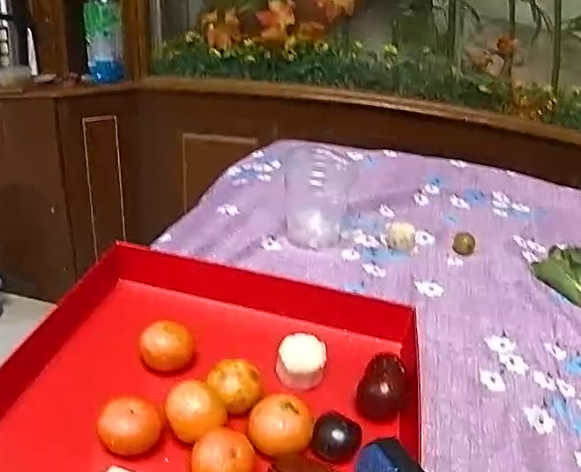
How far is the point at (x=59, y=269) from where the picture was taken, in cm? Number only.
163.0
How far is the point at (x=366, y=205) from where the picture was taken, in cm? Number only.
64.6
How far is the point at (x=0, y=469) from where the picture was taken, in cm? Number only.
23.5
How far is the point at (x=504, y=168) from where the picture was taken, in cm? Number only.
140.1
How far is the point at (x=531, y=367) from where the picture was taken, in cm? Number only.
38.6
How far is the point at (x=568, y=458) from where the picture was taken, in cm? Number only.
30.5
